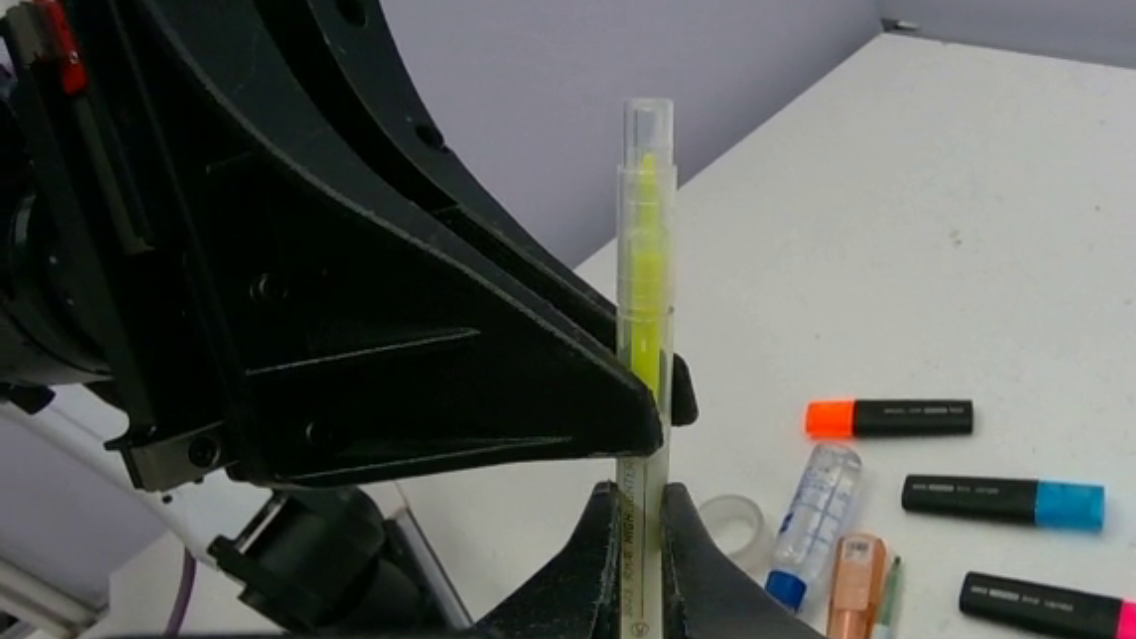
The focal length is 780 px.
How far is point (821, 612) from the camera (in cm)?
44.2
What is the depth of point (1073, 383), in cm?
47.9
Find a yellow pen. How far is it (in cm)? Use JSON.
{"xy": [646, 173], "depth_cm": 11.9}
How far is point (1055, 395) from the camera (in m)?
0.48
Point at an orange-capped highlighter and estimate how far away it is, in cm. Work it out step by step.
Position in the image: (831, 419)
Endpoints: (805, 421), (971, 414)
Apparent size = √((971 − 805)² + (421 − 414)²) = 166 px
Physical size ≈ 10.3 cm
Depth = focal length × physical size / apparent size = 780 × 10.3 / 166 = 48.4 cm
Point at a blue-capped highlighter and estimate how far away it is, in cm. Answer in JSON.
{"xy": [978, 499], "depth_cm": 43.7}
